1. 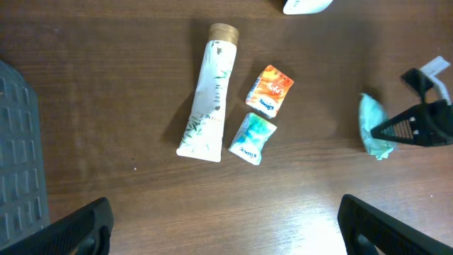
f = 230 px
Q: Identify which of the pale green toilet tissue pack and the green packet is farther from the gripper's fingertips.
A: pale green toilet tissue pack
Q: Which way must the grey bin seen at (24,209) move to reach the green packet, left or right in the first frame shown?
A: right
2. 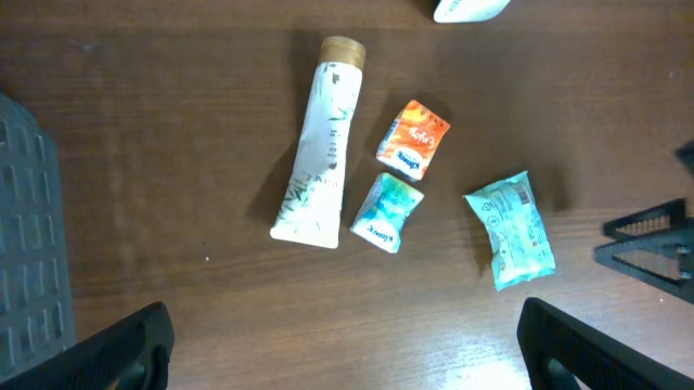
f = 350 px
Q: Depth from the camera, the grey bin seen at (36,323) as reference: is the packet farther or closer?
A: farther
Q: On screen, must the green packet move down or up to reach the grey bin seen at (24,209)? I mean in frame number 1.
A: down
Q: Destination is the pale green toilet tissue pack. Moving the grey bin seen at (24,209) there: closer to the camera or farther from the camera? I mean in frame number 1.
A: farther
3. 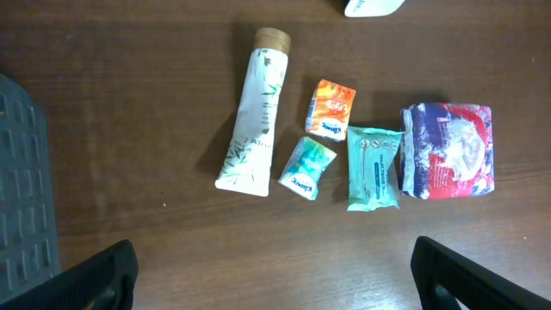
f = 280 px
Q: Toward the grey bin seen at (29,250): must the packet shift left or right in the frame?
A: left
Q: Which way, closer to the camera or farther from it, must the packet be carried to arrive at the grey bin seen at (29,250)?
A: closer
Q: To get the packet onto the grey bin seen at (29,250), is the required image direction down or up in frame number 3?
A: down
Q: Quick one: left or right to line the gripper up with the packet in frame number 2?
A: right
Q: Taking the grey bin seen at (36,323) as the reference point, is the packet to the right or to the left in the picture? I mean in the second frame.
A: right
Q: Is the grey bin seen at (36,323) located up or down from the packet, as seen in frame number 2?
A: down
